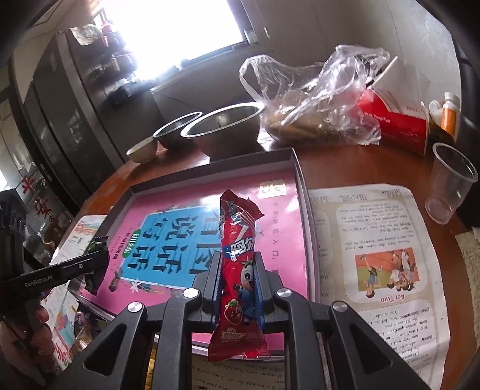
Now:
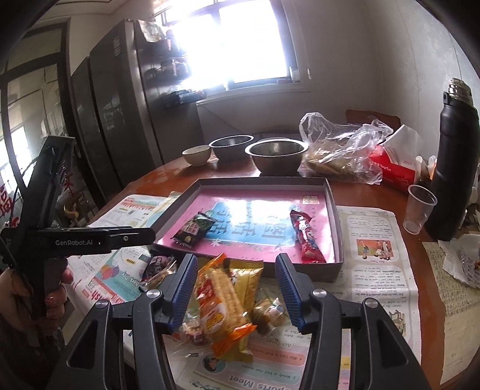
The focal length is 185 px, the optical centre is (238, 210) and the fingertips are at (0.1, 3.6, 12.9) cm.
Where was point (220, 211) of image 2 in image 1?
[146, 230]
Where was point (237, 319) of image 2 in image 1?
out of view
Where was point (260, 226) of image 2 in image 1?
[189, 253]
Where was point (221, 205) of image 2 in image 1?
[151, 220]
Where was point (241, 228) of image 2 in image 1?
[164, 259]
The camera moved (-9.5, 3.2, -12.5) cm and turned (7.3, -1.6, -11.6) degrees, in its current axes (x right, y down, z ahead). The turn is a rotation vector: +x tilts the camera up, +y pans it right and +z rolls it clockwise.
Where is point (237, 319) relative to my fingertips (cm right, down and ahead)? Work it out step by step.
In image 1: out of view, so can't triangulate
Depth ~ 13.9 cm
Right of the camera ~ 0.0 cm
Down from the camera ~ 9.5 cm
Offset = (right, down, depth) - fingertips = (0.0, 9.5, 13.9) - (0.1, 3.6, 12.9) = (-0.1, 5.9, 1.0) cm
If I closed now, would that point be between the fingertips? no
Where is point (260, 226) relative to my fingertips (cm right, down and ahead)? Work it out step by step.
In image 1: (189, 253)
Lens distortion: small
Corrected for the turn = (189, 253) rotated by (-7.3, 1.6, 11.6) degrees = (183, 267)
Parallax in x = 183 - 260 = -77 px
Pixels from centre = 183 - 238 = -55 px
Depth = (focal length * move right - pixels from centre * move ahead) / parallax = (185 * (-9.5) - (-55) * (-12.5)) / (-77) = (-1757.5 - 687.5) / (-77) = -2445 / (-77) = 31.8 cm
Right of the camera ~ 3.9 cm
Down from the camera ~ 2.9 cm
Offset = (right, down, depth) - fingertips = (3.9, 2.9, 31.8) - (0.1, 3.6, 12.9) = (3.8, -0.7, 18.9) cm
If I closed now, would that point be between the fingertips? no
